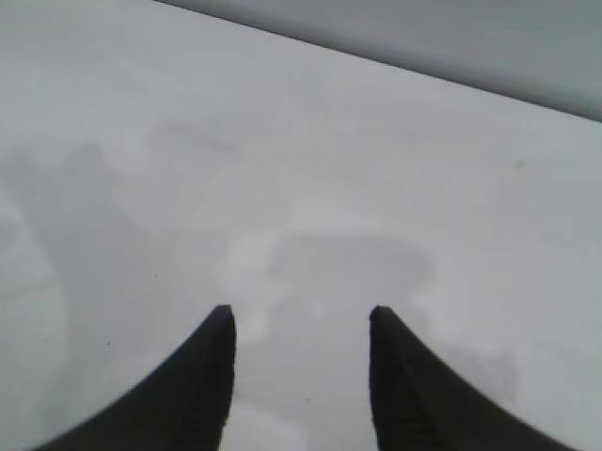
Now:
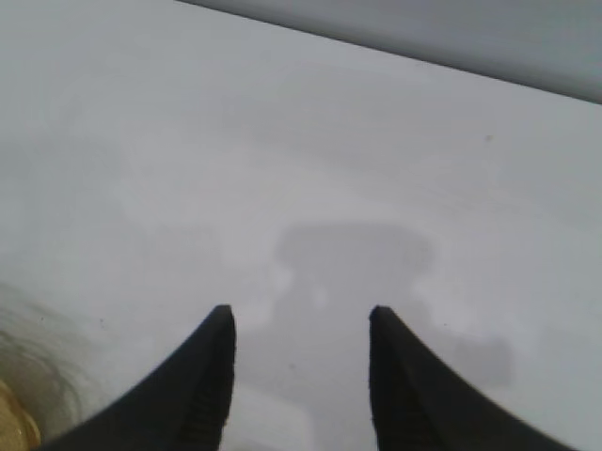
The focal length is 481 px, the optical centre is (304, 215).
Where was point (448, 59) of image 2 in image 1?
[463, 77]
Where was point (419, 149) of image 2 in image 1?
[432, 167]
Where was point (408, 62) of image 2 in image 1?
[424, 78]
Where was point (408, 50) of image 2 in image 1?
[424, 65]
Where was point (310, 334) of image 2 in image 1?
[311, 352]
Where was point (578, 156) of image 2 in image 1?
out of view
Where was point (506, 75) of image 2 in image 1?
[522, 96]
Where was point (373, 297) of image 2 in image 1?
hidden
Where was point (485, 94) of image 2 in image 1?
[501, 114]
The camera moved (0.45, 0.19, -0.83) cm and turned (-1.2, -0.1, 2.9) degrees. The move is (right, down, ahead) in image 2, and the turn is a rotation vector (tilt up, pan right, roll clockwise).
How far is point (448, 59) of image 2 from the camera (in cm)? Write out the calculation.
Match in image 1: (463, 77)
Lens distortion: small
Corrected for the turn = (463, 77) rotated by (1.2, 0.1, -2.9) degrees = (457, 58)
Disparity in x = 457 − 448 = 9 px, too small to triangulate
Estimated depth ≈ 35.5 cm
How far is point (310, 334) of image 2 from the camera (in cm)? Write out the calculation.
Match in image 1: (311, 352)
Lens distortion: small
Corrected for the turn = (311, 352) rotated by (1.2, 0.1, -2.9) degrees = (318, 341)
Disparity in x = 318 − 310 = 8 px, too small to triangulate
Estimated depth ≈ 28.9 cm
